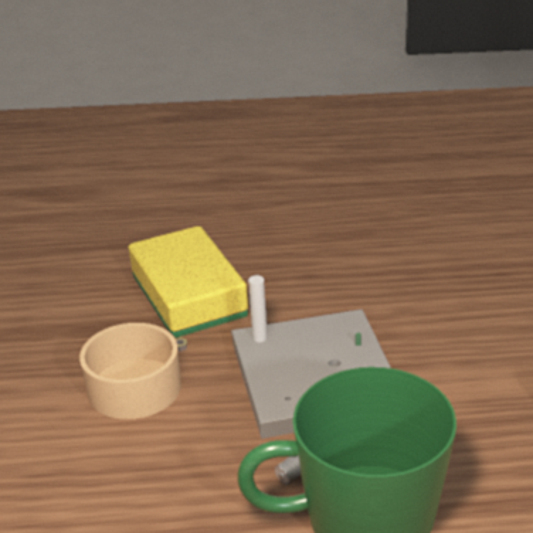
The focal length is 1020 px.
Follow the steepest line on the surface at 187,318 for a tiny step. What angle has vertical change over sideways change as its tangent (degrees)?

89°

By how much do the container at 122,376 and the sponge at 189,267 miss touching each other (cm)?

2.8 cm

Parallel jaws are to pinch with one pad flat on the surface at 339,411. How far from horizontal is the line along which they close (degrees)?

6°

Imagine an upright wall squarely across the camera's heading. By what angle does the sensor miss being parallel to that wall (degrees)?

34°

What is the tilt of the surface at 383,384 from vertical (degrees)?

5°

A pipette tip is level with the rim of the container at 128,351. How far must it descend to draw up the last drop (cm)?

3.1 cm

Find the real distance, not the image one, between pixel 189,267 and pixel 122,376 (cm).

11.1 cm

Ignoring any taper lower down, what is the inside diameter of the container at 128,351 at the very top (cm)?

6.1 cm

